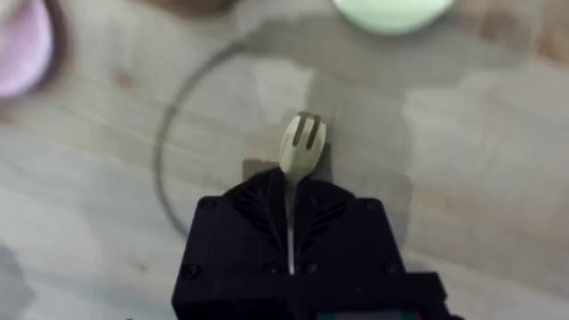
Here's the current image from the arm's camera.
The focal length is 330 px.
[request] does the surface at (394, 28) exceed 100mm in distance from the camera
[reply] Yes
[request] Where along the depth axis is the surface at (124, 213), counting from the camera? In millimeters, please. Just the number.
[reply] 225
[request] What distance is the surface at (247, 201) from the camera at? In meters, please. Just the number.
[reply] 0.170
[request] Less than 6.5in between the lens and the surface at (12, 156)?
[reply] No
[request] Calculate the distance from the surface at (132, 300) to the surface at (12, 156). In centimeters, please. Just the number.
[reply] 13.0
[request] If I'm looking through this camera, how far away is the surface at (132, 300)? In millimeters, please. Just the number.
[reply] 243
